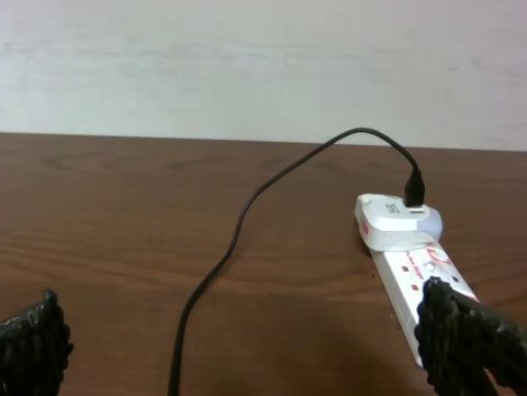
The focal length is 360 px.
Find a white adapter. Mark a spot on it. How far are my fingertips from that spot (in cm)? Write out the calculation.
Where the fingertips would meet: at (233, 327), depth: about 9.5 cm
White adapter: at (399, 229), depth: about 31.9 cm
Ahead = object depth - fingertip depth = 31.9 - 9.5 = 22.4 cm
Right of the fingertips: about 14.9 cm
Down from the fingertips: about -0.5 cm
Distance = sqrt(ahead^2 + right^2 + down^2) = sqrt(22.4^2 + 14.9^2 + (-0.5)^2) = 26.9 cm
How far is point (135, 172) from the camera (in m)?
0.52
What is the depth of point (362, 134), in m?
0.60
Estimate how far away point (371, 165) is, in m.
0.54
